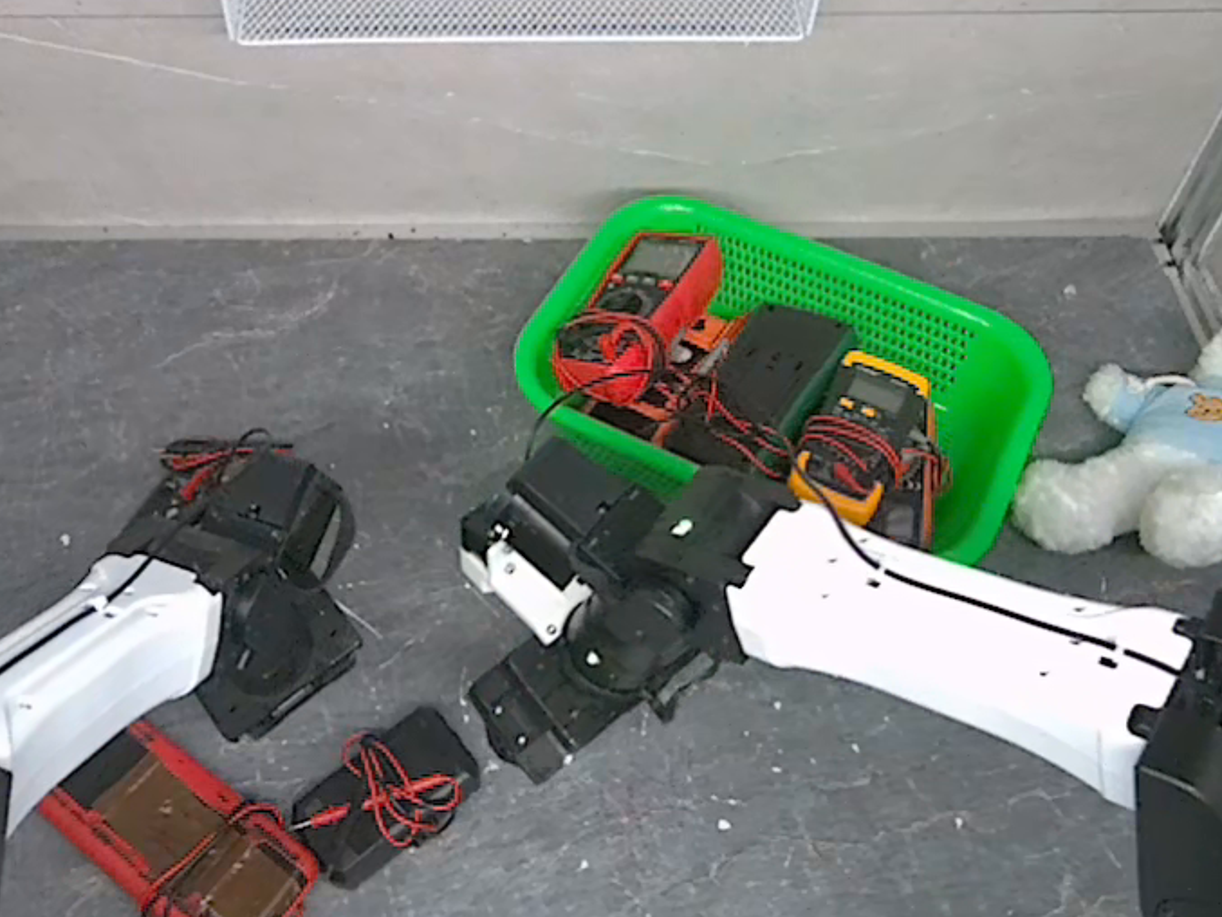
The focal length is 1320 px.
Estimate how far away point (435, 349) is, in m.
1.142
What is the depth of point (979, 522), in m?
0.931
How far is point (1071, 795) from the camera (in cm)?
89.7
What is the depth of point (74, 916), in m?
0.847
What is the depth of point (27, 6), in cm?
108.0
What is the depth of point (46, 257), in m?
1.215
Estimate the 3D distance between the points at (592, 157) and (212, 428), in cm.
41.4
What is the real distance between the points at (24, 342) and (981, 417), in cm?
81.1
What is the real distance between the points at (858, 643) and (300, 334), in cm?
69.7
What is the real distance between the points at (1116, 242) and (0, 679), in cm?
108.6
